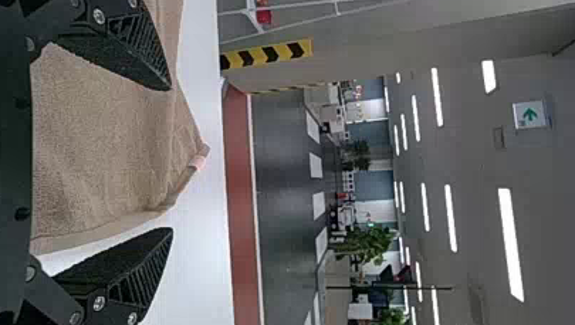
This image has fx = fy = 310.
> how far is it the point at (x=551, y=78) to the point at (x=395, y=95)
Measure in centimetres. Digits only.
699
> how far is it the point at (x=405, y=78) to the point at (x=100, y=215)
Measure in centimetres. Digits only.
964
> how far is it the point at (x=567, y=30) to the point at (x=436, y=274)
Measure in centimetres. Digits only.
678
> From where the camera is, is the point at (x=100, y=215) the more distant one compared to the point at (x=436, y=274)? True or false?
false
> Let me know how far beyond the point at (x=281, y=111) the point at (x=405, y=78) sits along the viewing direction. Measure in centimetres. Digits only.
424
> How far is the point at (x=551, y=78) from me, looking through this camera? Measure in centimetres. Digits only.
255
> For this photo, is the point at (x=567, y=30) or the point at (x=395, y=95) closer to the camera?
point at (x=567, y=30)
